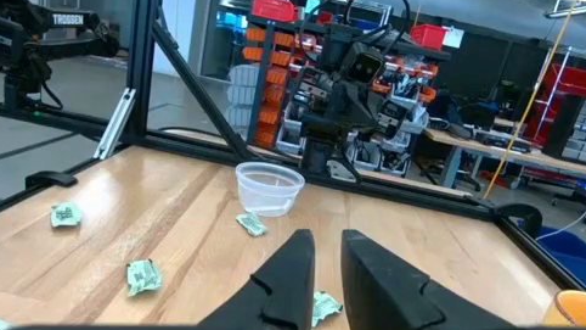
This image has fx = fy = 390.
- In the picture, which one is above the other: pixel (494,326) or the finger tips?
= the finger tips
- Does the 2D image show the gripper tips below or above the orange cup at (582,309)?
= above
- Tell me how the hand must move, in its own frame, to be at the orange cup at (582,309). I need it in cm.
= right: 22.1, down: 14.8, forward: 15.4
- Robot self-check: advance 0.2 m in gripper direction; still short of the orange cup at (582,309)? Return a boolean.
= false
